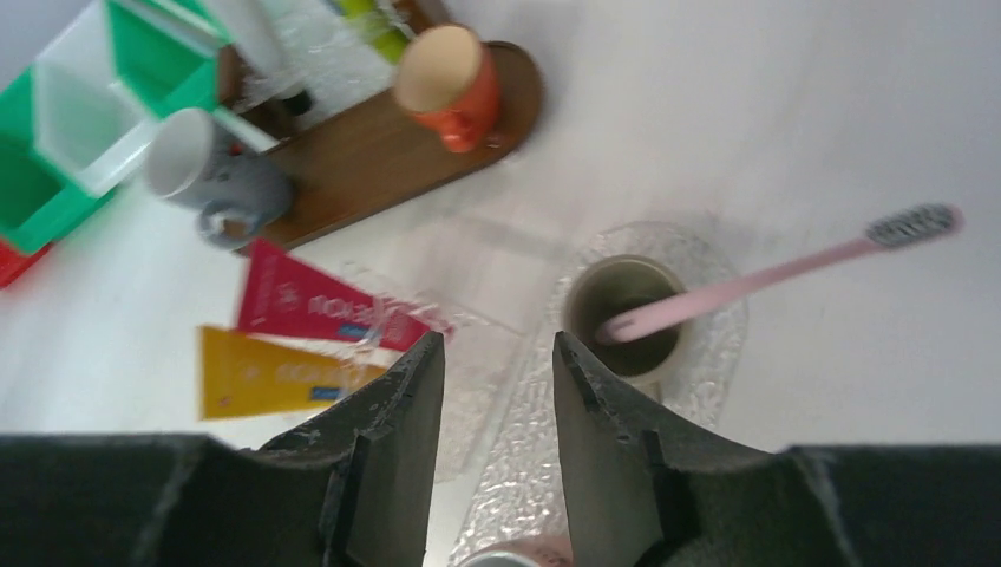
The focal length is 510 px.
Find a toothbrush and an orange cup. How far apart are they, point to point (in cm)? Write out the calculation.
Toothbrush: at (933, 221), depth: about 14.7 cm
Orange cup: at (446, 89), depth: about 32.2 cm
Difference in the image plane: about 19.3 cm
Depth difference = 32.2 - 14.7 = 17.5 cm
Total distance = sqrt(difference in the image plane^2 + depth difference^2) = sqrt(19.3^2 + 17.5^2) = 26.1 cm
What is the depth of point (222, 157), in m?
0.348
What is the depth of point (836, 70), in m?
0.295
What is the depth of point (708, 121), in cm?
31.9
